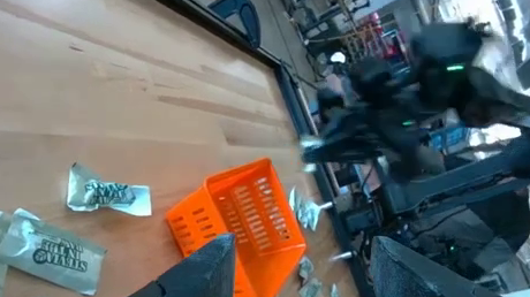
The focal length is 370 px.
fingertip distance (the orange bin at (237, 205)): 32.1 centimetres
